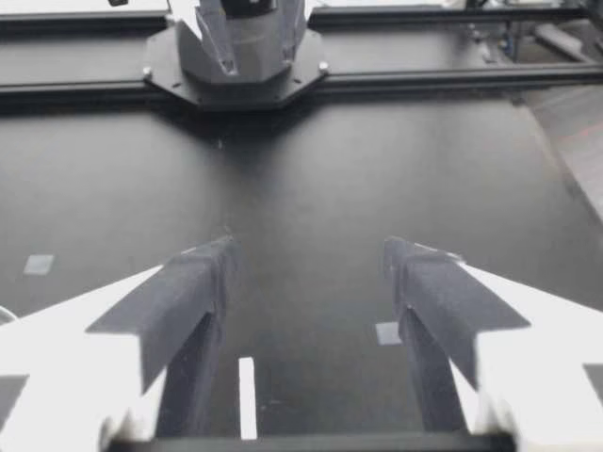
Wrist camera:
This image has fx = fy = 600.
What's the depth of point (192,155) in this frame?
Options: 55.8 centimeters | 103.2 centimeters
55.8 centimeters

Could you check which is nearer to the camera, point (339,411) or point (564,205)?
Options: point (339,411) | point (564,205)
point (339,411)

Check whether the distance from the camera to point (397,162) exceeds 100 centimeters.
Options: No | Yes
No

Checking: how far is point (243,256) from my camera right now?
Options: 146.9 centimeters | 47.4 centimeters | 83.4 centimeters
47.4 centimeters

